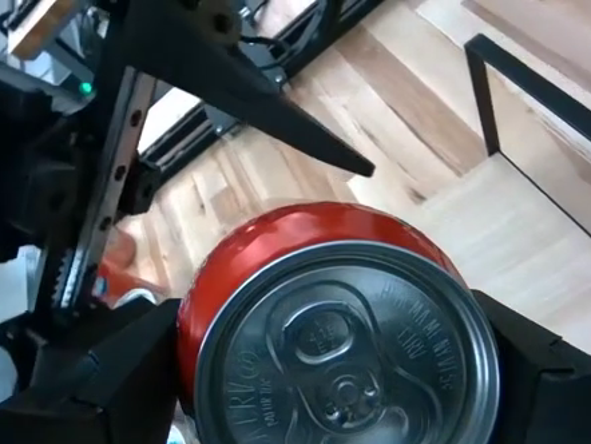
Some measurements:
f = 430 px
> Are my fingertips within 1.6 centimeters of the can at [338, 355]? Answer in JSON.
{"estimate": false}
